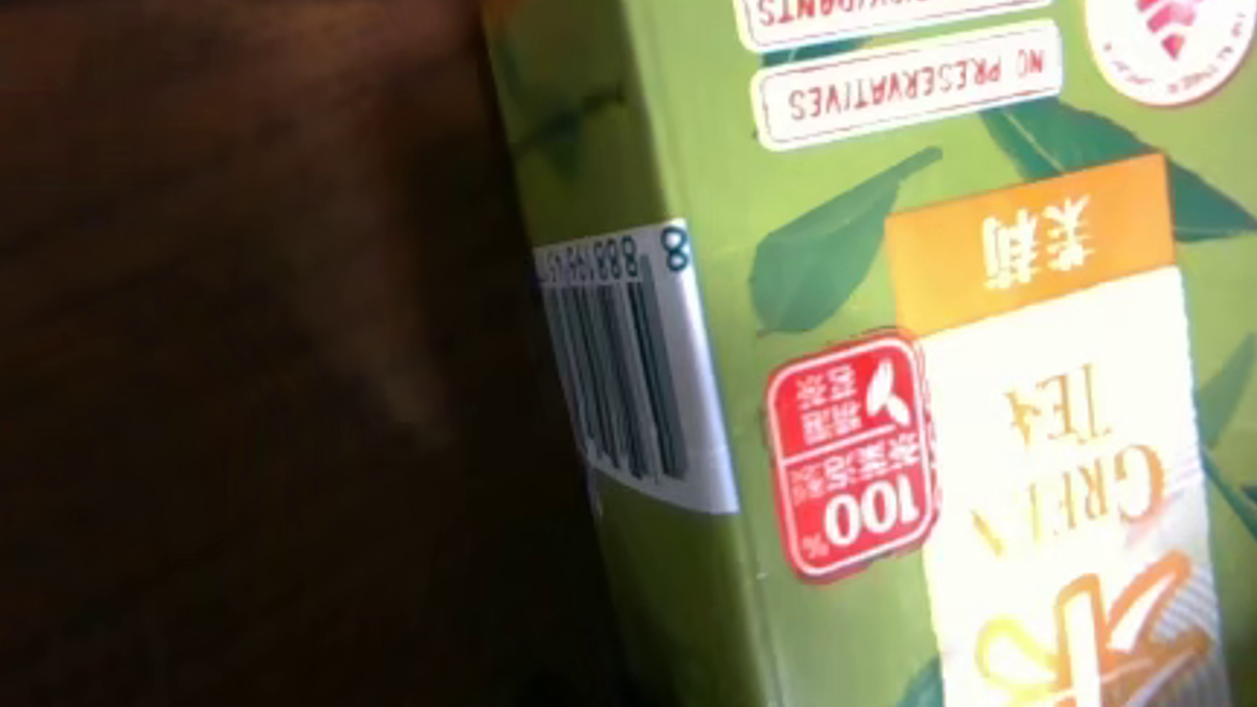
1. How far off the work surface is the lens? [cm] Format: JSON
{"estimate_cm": 8.8}
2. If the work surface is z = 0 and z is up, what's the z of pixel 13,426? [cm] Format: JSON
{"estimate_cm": 0.0}
